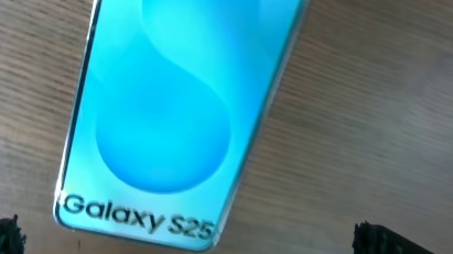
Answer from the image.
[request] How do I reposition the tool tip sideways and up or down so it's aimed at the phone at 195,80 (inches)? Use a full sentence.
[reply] For the TCP to aim directly at the phone at 195,80, the required in-plane correction is 0.0 inches to the right and 1.0 inches up.
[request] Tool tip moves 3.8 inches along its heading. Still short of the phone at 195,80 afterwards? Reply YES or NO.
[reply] NO
